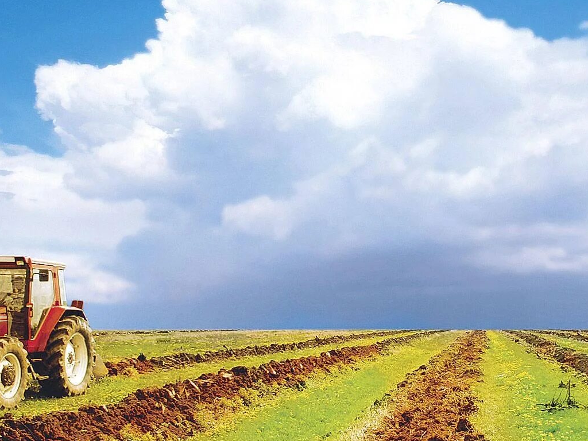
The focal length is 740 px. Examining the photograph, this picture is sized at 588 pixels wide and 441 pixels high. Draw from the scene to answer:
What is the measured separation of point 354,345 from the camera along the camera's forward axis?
5364 cm

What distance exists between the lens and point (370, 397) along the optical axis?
2465cm

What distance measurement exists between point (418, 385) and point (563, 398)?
19.3 feet

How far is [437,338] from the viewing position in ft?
242

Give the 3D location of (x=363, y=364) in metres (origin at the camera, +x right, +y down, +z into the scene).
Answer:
(3.47, 7.11, 36.15)

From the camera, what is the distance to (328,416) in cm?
2051

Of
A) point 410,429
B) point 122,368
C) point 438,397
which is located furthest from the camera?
point 122,368

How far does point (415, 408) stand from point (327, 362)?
14741 mm

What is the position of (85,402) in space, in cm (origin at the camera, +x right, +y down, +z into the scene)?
(-576, 511, 2150)

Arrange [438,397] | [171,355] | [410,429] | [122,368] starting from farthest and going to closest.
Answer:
[171,355], [122,368], [438,397], [410,429]

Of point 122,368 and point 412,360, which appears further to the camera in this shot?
point 412,360

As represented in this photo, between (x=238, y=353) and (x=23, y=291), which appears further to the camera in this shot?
(x=238, y=353)

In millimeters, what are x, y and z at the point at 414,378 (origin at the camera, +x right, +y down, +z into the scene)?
(4721, 6188, 28417)

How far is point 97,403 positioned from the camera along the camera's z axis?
21.3 meters

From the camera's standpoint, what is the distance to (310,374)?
95.9ft

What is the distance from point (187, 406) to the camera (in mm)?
19461

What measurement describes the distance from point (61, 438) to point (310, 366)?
56.7 feet

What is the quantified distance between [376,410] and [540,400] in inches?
199

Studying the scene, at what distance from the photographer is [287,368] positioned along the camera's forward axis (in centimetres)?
2972

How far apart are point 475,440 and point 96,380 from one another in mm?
16486

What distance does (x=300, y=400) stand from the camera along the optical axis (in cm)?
2301

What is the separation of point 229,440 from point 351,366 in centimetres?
1792

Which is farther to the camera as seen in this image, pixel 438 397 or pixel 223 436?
pixel 438 397
